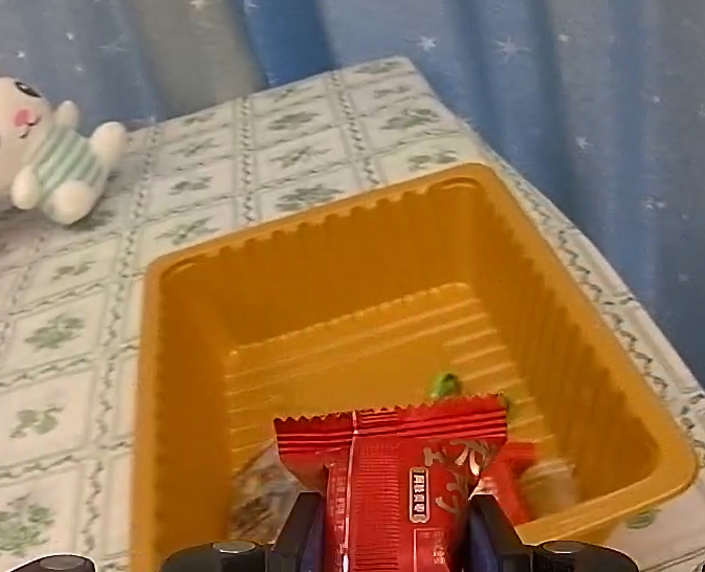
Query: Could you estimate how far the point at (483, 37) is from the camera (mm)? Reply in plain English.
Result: Depth: 882 mm.
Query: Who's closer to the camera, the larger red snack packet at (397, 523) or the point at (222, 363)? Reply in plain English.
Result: The larger red snack packet at (397, 523) is closest.
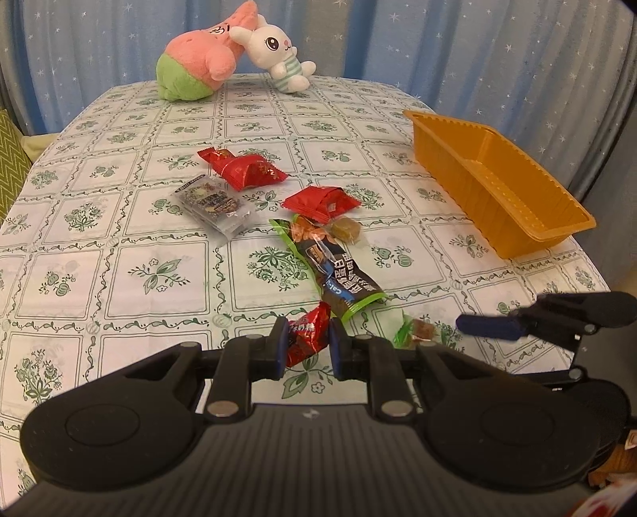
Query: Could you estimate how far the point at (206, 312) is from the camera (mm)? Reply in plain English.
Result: Depth: 197 mm.
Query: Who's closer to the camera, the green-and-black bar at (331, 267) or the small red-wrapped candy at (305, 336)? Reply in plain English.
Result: The small red-wrapped candy is closest.
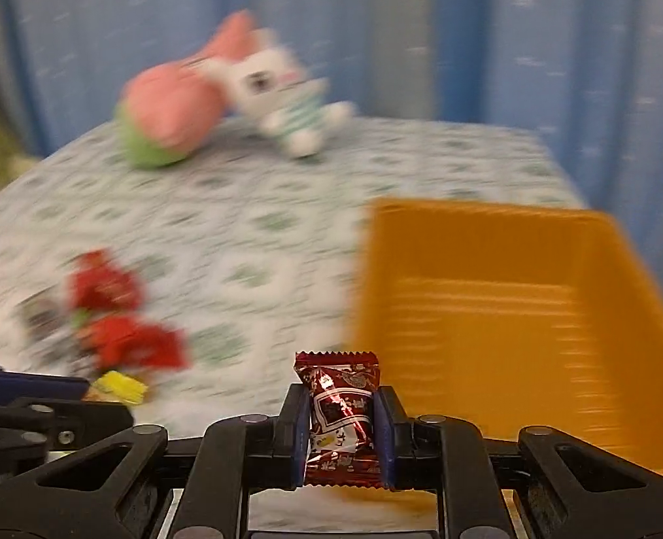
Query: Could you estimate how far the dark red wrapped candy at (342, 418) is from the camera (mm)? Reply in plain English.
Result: Depth: 124 mm.
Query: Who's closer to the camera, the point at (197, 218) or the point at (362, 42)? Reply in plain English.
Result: The point at (197, 218) is closest.
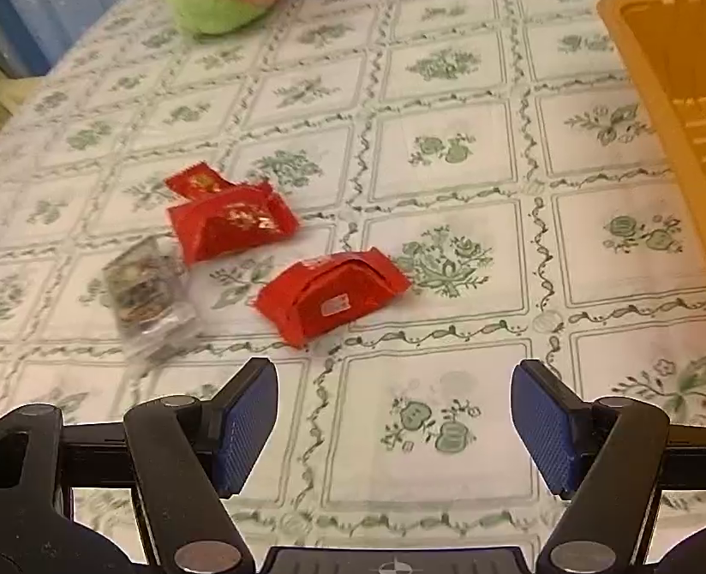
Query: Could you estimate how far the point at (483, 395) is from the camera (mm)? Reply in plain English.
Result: Depth: 252 mm.
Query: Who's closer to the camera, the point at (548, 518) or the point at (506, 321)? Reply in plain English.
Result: The point at (548, 518) is closest.
